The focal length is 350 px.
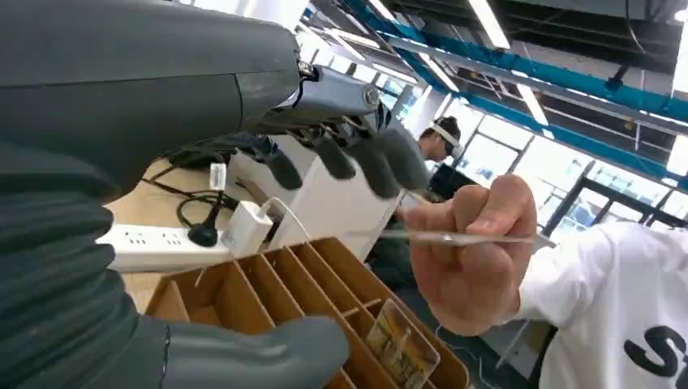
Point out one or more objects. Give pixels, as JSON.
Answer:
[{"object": "card", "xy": [462, 239]}, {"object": "box", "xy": [268, 284]}, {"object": "power strip", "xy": [154, 248]}]

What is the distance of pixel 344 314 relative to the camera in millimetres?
292

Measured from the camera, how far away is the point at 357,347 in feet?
0.88
